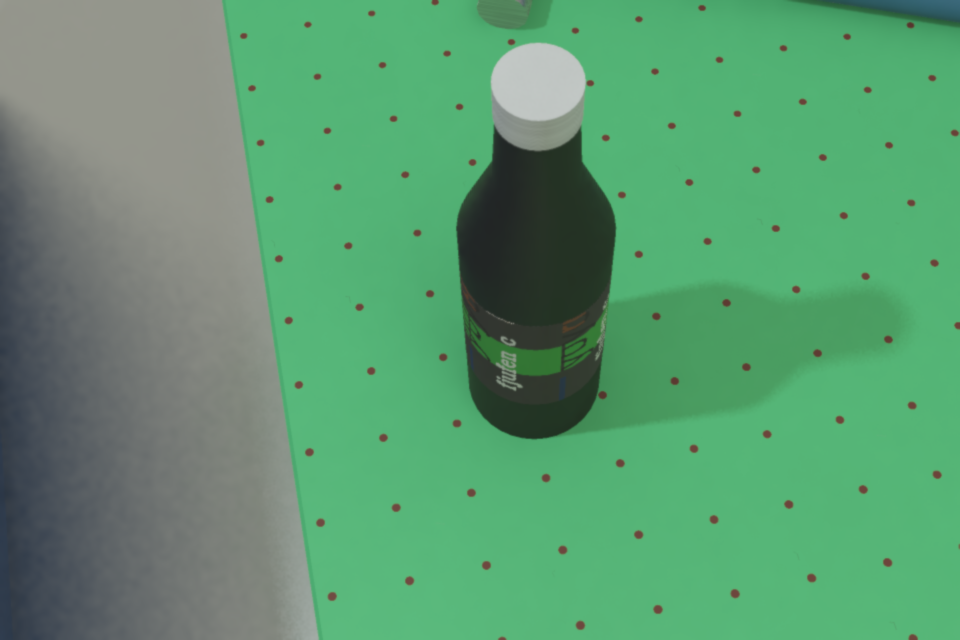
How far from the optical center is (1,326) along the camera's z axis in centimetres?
139.5

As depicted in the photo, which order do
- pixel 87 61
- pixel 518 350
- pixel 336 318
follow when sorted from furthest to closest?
pixel 87 61, pixel 336 318, pixel 518 350

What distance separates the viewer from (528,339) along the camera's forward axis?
569mm

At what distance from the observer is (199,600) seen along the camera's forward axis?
127.2 cm

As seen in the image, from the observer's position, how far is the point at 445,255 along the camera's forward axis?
70.5cm

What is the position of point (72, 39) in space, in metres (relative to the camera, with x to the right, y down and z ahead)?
(-0.427, -0.294, 1.543)

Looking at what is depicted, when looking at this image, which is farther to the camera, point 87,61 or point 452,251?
point 87,61

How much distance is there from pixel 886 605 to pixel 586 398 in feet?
0.505

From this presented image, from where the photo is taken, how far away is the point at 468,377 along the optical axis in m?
0.661

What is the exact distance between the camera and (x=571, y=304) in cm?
54.9

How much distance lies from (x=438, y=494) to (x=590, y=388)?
0.270 feet

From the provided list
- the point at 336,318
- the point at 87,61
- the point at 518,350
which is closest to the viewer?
the point at 518,350

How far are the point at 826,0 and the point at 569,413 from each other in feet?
0.887

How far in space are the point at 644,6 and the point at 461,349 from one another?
0.218 metres

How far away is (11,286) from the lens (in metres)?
1.414

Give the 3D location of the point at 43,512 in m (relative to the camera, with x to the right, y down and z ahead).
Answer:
(-0.389, 0.171, 1.311)

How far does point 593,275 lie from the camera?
541 millimetres

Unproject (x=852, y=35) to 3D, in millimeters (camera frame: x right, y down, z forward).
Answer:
(191, -146, 756)

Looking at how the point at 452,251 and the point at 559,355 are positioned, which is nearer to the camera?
the point at 559,355

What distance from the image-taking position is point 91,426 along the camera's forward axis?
1.347m

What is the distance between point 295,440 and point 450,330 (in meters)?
0.088

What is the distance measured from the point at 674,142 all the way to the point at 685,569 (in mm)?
218

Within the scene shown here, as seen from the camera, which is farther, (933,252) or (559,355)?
(933,252)
